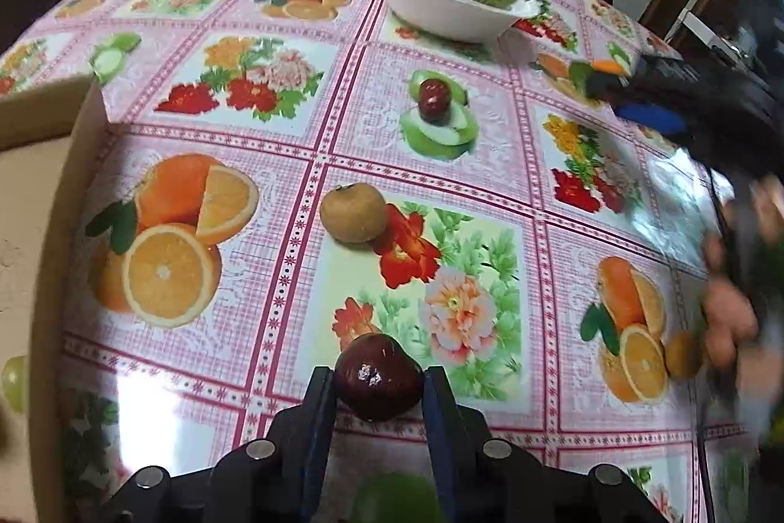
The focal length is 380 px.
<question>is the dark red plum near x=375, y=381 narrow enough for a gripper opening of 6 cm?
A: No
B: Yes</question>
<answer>B</answer>
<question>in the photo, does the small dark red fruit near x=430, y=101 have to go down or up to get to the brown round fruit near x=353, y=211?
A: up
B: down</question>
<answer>B</answer>
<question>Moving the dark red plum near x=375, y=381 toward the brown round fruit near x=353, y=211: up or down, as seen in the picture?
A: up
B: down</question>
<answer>A</answer>
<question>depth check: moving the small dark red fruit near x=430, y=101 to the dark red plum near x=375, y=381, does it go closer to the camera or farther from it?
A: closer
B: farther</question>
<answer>A</answer>
